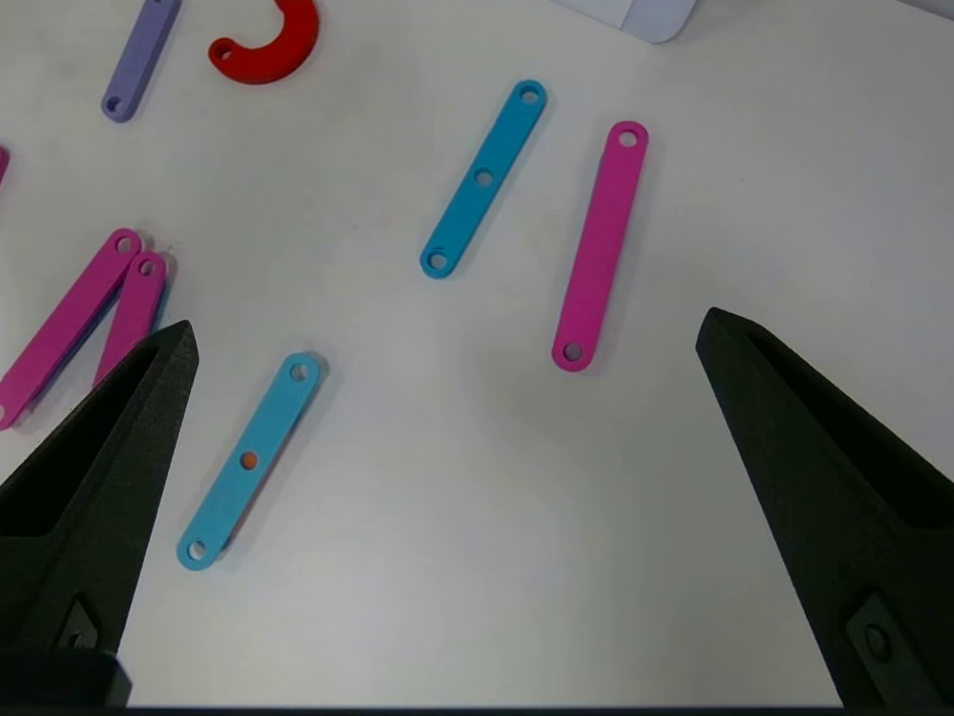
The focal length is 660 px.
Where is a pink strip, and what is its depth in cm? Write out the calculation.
Pixel: (627, 139)
Opposite edges: (569, 370), (631, 121)
Span in pixels = √((631 − 569)² + (370 − 121)²) = 257 px
True span ≈ 13.3 cm
Distance from the camera = focal length × true span / span in pixels = 660 × 13.3 / 257 = 34.2 cm
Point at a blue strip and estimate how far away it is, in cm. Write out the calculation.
Pixel: (516, 124)
Opposite edges: (430, 275), (538, 82)
Span in pixels = √((538 − 430)² + (275 − 82)²) = 221 px
True span ≈ 12.0 cm
Distance from the camera = focal length × true span / span in pixels = 660 × 12.0 / 221 = 35.8 cm
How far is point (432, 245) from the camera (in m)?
0.337
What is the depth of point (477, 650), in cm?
30.8
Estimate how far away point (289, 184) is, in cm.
36.2
